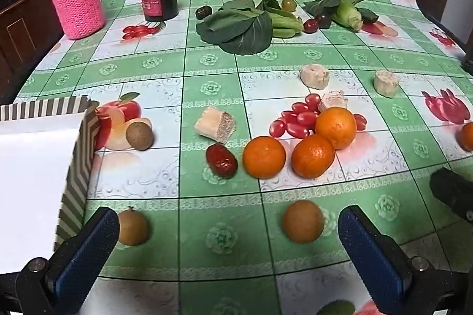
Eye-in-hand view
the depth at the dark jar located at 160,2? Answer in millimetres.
~349mm.
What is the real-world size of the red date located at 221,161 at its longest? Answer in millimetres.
~28mm.
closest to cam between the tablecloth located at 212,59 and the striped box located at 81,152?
The striped box.
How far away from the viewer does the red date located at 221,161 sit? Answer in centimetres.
~18.2cm.
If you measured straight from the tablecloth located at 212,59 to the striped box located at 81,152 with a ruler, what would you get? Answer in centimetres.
~17.8cm.
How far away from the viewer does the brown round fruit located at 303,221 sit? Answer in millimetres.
~145mm.
